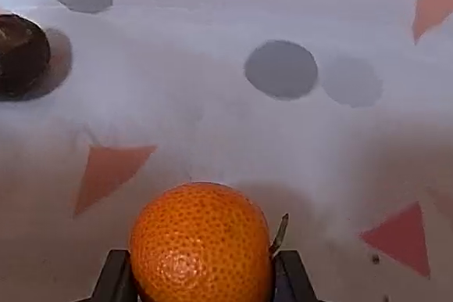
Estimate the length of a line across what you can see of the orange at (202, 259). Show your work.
True size ≈ 3.4 cm
Edge pixels: (129, 252), (272, 266)
Size in pixels = sqrt((272 - 129)^2 + (266 - 252)^2) = 144 px
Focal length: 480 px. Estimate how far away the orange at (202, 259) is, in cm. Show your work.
Distance = focal length * true size / size in pixels = 480 * 3.4 / 144 = 11.3 cm
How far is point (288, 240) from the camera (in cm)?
14.8
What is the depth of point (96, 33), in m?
0.214
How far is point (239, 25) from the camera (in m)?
0.212
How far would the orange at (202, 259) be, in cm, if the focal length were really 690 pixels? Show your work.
Distance = focal length * true size / size in pixels = 690 * 3.4 / 144 = 16.3 cm
